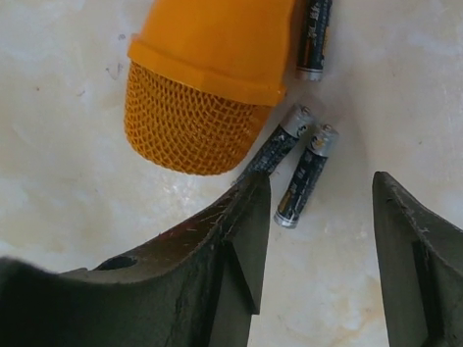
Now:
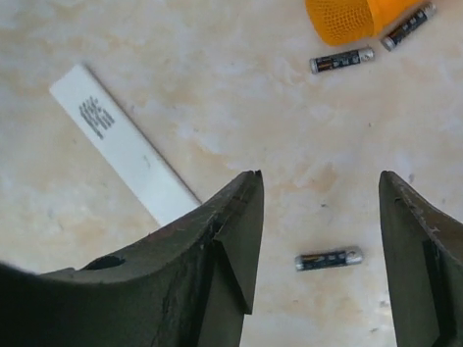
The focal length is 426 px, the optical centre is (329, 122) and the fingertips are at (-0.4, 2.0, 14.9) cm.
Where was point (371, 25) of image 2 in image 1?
[259, 104]
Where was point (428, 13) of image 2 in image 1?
out of view
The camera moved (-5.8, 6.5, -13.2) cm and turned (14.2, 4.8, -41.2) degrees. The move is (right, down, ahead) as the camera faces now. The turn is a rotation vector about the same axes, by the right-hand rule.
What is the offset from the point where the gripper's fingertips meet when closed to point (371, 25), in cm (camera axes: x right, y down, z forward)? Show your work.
Same point in image 1: (259, 104)
Lens distortion: small
Corrected for the turn = (259, 104) rotated by (-14.2, -4.8, 41.2) degrees = (217, 147)
Disparity in x = 217 - 371 = -154 px
Pixels from centre = 217 - 329 = -112 px
Depth = (focal length × move right - pixels from centre × move ahead) / disparity = (426 × (-5.8) - (-112) × (-13.2)) / (-154) = (-2470.8 - 1478.4) / (-154) = -3949.2 / (-154) = 25.6 cm
Right of the camera = (x - centre x) × depth / focal length = (371 - 329) × 25.6 / 426 = 2.5 cm
Down from the camera = (y - centre y) × depth / focal length = (25 - 122) × 25.6 / 426 = -5.8 cm
From the fingertips = (right, down, depth) - fingertips = (2.5, -5.8, 25.6) - (-0.4, 2.0, 14.9) = (2.9, -7.8, 10.7) cm
Between the fingers? no
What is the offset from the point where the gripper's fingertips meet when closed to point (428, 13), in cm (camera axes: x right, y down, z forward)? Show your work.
Same point in image 1: out of view, so can't triangulate
Depth ≈ 28.4 cm
Right of the camera = (x - centre x) × depth / focal length = (428 - 329) × 28.4 / 426 = 6.6 cm
Down from the camera = (y - centre y) × depth / focal length = (13 - 122) × 28.4 / 426 = -7.3 cm
From the fingertips = (right, down, depth) - fingertips = (6.6, -7.3, 28.4) - (-0.4, 2.0, 14.9) = (7.0, -9.3, 13.5) cm
Between the fingers? no
